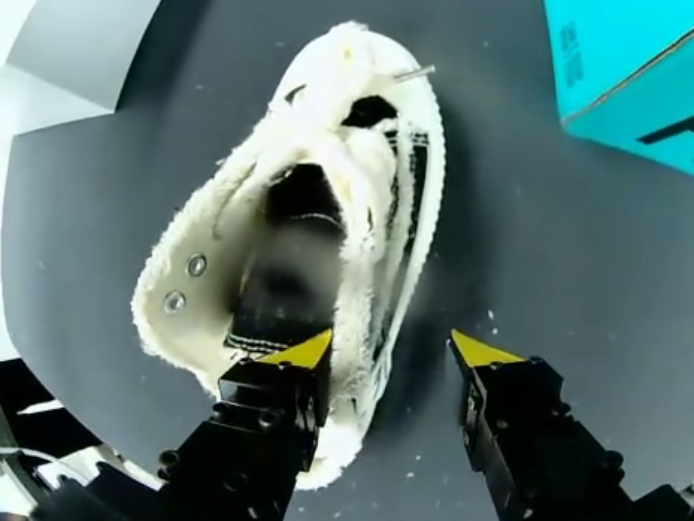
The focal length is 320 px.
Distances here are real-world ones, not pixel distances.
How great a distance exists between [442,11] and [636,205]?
0.200 meters

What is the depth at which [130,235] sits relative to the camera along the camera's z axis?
0.217 metres

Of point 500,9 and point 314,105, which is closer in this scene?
point 314,105

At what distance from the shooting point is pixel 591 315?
163mm

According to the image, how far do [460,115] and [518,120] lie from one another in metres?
0.039

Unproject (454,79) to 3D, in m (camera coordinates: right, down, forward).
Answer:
(0.065, -0.114, 0.168)

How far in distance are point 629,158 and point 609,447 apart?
9.54 inches

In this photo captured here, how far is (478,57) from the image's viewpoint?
16.3 centimetres

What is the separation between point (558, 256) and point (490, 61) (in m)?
0.136

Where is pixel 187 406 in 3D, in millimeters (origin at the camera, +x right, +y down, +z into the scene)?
(-136, 123, 219)

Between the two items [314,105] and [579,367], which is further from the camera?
[579,367]

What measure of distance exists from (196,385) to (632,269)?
33.4 cm

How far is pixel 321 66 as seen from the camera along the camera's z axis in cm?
10.8

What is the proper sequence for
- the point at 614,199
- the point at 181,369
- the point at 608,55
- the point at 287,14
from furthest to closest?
1. the point at 181,369
2. the point at 287,14
3. the point at 614,199
4. the point at 608,55

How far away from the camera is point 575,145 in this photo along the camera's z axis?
15.6 cm

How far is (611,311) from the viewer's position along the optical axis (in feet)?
0.523

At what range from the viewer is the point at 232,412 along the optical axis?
7.7 centimetres

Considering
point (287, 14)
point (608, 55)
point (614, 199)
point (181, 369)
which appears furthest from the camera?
point (181, 369)

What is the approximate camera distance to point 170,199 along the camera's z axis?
0.207 m

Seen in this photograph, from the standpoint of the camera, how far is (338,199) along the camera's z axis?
0.102 m

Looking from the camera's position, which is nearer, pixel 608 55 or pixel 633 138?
pixel 608 55

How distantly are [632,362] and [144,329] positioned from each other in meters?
0.301

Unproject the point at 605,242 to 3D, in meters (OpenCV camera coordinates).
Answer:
(0.169, -0.007, 0.158)
